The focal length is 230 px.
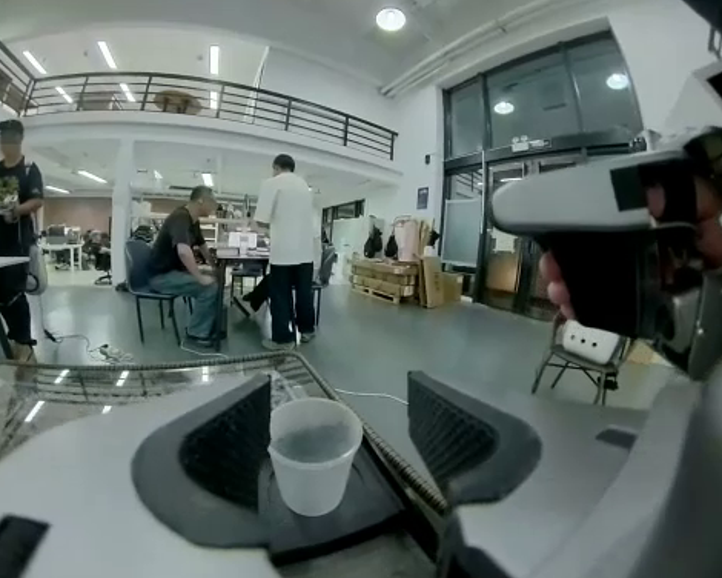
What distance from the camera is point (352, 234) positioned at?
5843mm

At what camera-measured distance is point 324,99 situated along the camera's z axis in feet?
12.609

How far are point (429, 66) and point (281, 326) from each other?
17.898 feet

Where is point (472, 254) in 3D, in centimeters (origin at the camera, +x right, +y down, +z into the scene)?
(205.3, -60.4, 407.5)

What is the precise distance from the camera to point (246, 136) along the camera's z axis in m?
2.995

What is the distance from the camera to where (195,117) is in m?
2.443

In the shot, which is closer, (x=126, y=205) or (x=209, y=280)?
(x=209, y=280)

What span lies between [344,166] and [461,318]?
3.396 metres

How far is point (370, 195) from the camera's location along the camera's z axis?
574.8 cm

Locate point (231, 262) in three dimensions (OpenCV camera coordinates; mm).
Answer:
(-933, -183, 1508)

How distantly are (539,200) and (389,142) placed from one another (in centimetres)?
579.9

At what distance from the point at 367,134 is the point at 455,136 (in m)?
1.864

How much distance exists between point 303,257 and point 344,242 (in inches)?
184.52

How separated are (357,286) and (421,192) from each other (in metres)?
2.331

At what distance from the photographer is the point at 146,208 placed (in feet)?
8.720

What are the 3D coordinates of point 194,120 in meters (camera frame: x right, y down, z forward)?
(-2.496, -2.534, 2.445)

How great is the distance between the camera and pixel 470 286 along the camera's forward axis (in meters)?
4.167

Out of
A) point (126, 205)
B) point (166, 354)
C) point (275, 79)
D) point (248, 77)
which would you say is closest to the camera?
point (166, 354)

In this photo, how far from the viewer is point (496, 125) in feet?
10.789

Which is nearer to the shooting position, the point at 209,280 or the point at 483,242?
the point at 209,280

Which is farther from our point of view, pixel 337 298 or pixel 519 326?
pixel 337 298

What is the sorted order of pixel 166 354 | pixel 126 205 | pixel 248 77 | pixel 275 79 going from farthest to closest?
pixel 248 77
pixel 275 79
pixel 126 205
pixel 166 354

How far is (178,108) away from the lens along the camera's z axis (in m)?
2.647
